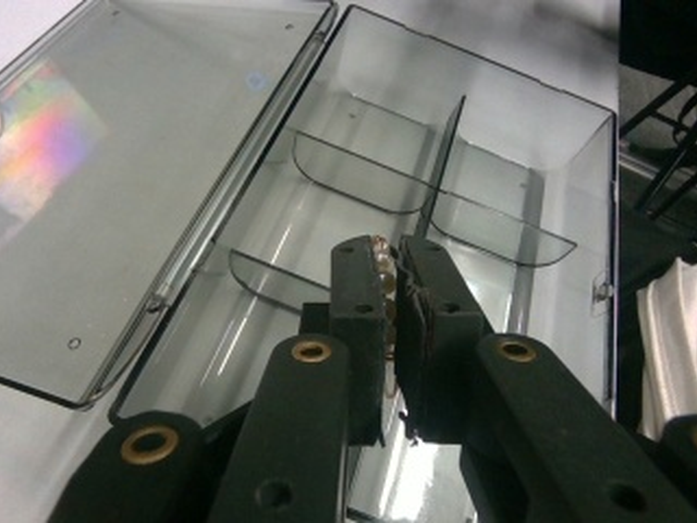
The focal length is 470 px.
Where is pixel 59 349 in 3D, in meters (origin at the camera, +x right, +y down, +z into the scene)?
(-0.094, 0.029, 0.152)

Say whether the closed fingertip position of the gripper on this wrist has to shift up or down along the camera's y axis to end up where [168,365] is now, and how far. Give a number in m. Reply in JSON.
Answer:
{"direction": "down", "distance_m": 0.027}

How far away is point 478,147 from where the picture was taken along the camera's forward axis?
0.24m

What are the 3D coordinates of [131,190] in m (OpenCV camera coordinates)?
(-0.086, -0.028, 0.186)

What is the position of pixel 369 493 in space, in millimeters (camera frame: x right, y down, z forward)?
(7, 74, 151)

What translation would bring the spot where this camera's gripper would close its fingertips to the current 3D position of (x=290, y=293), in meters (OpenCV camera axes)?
(-0.029, 0.004, 0.063)

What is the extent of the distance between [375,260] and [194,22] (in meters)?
0.21

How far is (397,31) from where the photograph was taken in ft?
0.66

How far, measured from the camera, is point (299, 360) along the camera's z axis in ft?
0.23

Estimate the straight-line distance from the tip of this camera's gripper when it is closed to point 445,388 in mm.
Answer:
39

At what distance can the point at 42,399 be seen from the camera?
144 mm

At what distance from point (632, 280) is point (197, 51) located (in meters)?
0.28

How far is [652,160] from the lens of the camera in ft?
3.79

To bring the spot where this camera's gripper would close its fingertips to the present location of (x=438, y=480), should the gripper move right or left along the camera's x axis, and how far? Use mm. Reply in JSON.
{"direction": "right", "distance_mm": 22}

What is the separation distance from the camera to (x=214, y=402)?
0.505 ft

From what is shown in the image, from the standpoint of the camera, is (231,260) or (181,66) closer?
(231,260)

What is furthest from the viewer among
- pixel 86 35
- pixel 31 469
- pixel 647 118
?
pixel 647 118

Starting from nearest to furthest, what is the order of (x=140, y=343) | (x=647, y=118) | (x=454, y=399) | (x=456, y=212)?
(x=454, y=399) → (x=140, y=343) → (x=456, y=212) → (x=647, y=118)

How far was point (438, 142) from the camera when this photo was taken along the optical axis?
232 millimetres

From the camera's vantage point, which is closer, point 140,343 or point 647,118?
point 140,343

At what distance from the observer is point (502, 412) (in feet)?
0.20

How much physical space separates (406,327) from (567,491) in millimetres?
44

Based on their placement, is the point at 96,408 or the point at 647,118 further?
the point at 647,118

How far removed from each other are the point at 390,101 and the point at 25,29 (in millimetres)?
175

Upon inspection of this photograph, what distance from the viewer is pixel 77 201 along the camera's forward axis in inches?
7.04

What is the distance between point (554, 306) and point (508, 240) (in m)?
0.03

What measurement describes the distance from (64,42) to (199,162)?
93mm
